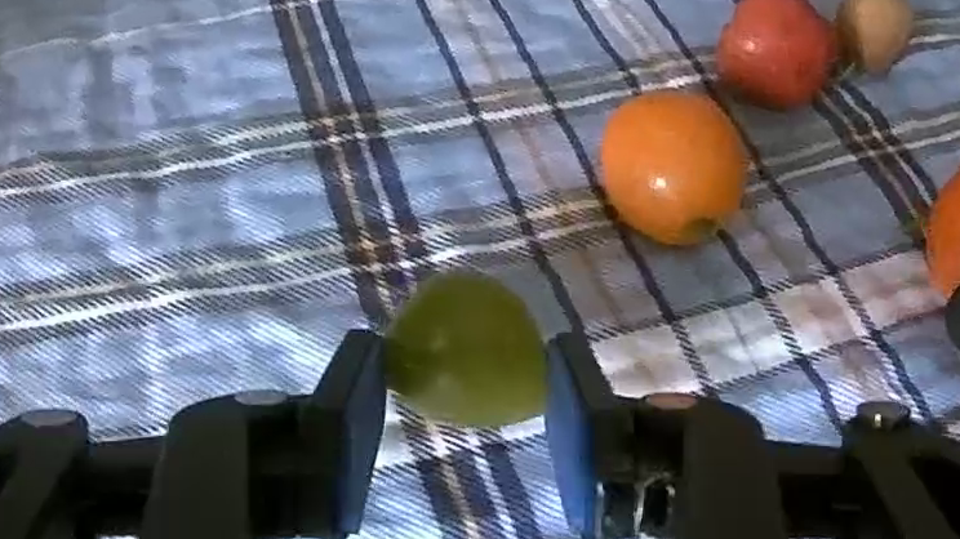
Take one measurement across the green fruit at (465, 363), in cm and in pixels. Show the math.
Real span ≈ 2.5 cm
Endpoints: (465, 271), (465, 426)
Span in the image = 426 − 271 = 155 px
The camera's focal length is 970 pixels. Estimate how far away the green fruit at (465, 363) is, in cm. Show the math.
Depth = focal length × real span ÷ span in the image = 970 × 2.5 ÷ 155 = 15.6 cm
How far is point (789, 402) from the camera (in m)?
0.181
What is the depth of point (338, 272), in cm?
19.9
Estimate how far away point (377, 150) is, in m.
0.224
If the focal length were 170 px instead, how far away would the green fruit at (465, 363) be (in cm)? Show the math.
Depth = focal length × real span ÷ span in the image = 170 × 2.5 ÷ 155 = 2.7 cm
